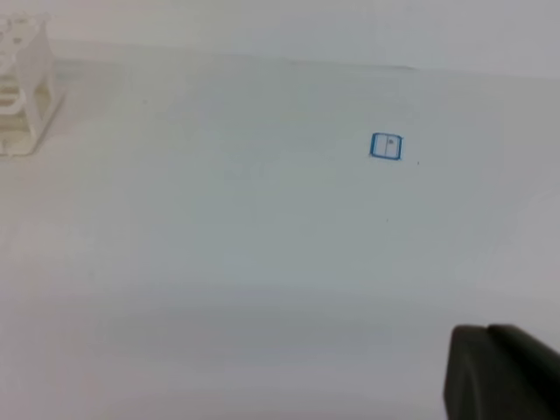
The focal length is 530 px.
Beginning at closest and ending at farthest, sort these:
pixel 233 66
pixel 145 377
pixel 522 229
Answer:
pixel 145 377 < pixel 522 229 < pixel 233 66

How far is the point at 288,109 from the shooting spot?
1.275 feet

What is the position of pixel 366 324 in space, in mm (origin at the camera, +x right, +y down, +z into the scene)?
(46, 47, 255)

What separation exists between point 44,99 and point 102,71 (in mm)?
61

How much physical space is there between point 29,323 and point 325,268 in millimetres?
143

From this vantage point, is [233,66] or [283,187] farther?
[233,66]

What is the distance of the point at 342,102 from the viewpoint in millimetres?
403

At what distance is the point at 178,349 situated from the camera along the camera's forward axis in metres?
0.234

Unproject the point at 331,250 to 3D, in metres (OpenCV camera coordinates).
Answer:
(0.033, 0.014, 0.288)

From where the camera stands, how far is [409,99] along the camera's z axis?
16.37 inches

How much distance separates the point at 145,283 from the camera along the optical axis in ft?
0.849

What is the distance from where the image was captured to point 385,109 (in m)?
0.401

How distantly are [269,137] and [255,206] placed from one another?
71 millimetres

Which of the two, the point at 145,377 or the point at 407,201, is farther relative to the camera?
the point at 407,201

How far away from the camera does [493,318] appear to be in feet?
0.872

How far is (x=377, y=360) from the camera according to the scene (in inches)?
9.47

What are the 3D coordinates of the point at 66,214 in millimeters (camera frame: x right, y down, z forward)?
(-109, -6, 288)

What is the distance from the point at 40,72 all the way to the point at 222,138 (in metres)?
0.127

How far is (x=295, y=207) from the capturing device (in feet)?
1.019

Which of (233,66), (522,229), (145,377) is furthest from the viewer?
(233,66)

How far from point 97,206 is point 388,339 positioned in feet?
0.557

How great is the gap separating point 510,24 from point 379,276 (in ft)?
0.896

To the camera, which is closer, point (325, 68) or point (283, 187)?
point (283, 187)
